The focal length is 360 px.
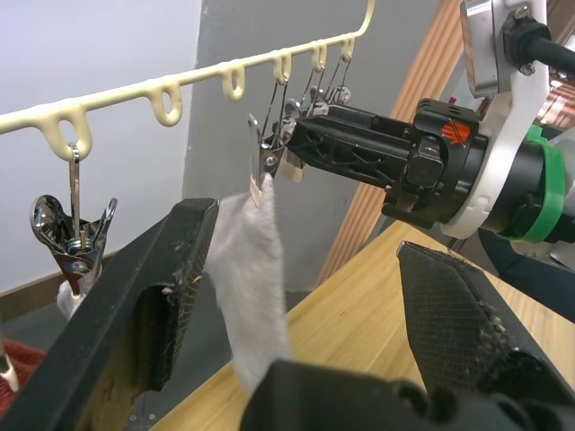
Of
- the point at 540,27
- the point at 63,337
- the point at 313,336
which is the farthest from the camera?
the point at 313,336

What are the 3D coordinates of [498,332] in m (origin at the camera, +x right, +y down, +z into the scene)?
(0.040, 0.022, 0.066)

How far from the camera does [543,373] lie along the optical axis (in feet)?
0.20

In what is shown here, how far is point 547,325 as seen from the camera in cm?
42.1

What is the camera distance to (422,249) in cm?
9.9

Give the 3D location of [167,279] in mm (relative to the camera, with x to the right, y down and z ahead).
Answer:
(-22, 12, 65)

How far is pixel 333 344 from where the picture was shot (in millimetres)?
383

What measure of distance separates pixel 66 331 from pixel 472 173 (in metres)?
0.15

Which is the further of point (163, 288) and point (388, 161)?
point (388, 161)

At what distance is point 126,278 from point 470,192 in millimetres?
145

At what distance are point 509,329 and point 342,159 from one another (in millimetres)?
110

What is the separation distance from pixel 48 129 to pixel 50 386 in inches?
2.27

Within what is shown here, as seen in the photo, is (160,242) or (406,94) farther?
(406,94)

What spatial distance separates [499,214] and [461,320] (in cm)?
10.5

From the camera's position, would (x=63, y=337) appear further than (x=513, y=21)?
No

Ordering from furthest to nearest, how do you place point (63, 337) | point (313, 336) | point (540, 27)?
point (313, 336) > point (540, 27) > point (63, 337)

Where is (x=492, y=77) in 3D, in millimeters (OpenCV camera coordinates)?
(81, -54, 139)

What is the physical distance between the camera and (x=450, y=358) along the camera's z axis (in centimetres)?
7.5

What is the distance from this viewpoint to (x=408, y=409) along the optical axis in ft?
0.17

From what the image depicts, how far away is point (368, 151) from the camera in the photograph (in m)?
0.16

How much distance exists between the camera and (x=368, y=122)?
0.549 ft

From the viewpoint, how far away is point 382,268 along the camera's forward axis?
497 millimetres

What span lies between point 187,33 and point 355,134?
0.86 meters
